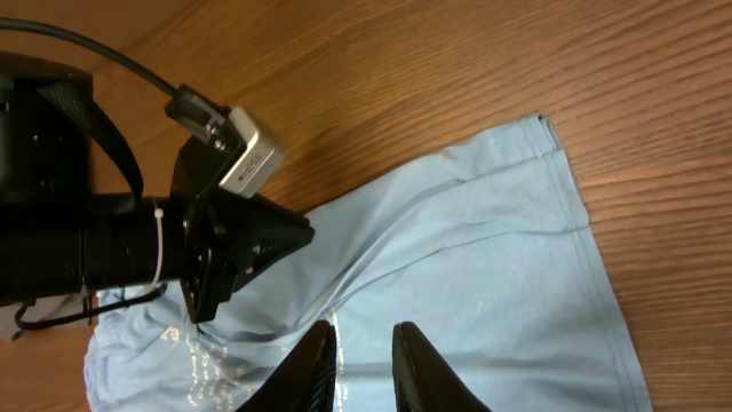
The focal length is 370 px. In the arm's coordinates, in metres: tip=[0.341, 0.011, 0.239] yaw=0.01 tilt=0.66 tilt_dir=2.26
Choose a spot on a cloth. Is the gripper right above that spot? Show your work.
Cloth: pixel (453, 250)
Going straight down, the gripper lands at: (490, 265)
Gap right in the picture ≈ -0.032 m
Gap up in the picture ≈ 0.012 m
Picture right, in the arm's axes = (cos(yaw), sin(yaw)) = (cos(0.01), sin(0.01)) = (1.000, 0.010)
Picture up, in the arm's axes = (-sin(yaw), cos(yaw)) = (-0.010, 1.000)
Move = gap right × picture right + gap up × picture up = -0.032 × (1.000, 0.010) + 0.012 × (-0.010, 1.000) = (-0.032, 0.012) m
Goal = tip + move = (0.341, 0.011) + (-0.032, 0.012) = (0.309, 0.023) m
Length of the move = √((-0.032)² + 0.012²) = 0.034 m
Lined up (within 0.02 m)? 0.034 ≥ 0.02, so no
